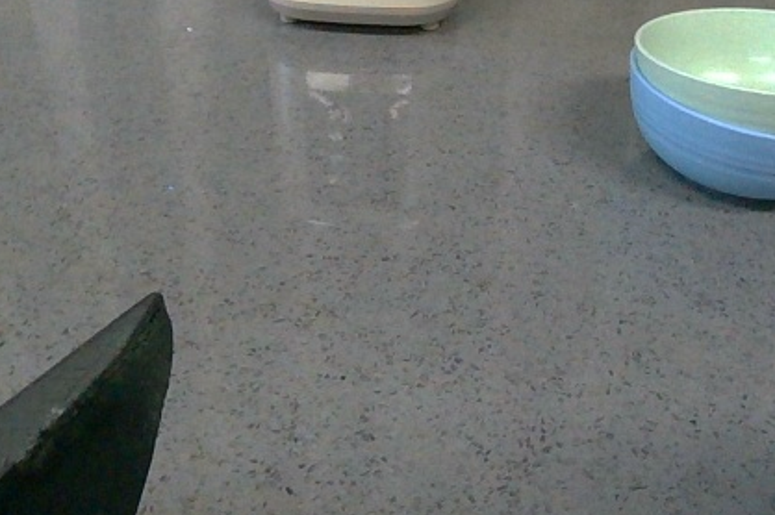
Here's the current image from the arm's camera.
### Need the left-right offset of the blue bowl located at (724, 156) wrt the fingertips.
right by 14.3 centimetres

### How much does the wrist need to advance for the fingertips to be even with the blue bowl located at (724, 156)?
22.8 centimetres

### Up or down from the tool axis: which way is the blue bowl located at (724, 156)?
down

